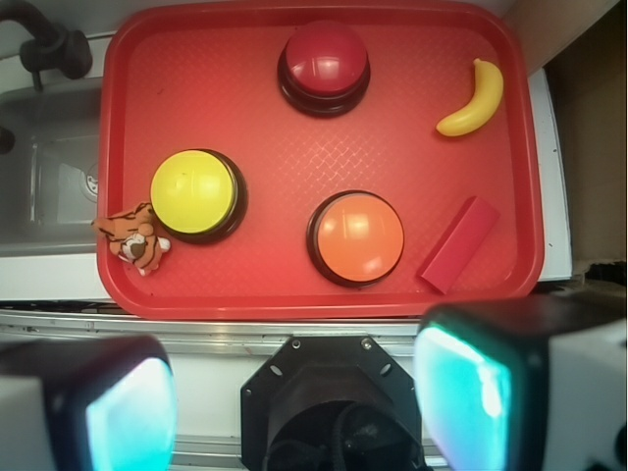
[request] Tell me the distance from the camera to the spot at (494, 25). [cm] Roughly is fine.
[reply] Somewhere near 31 cm.
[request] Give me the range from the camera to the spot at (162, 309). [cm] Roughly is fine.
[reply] Roughly 28 cm from the viewpoint.
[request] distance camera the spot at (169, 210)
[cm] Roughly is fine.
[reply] I'd estimate 26 cm.
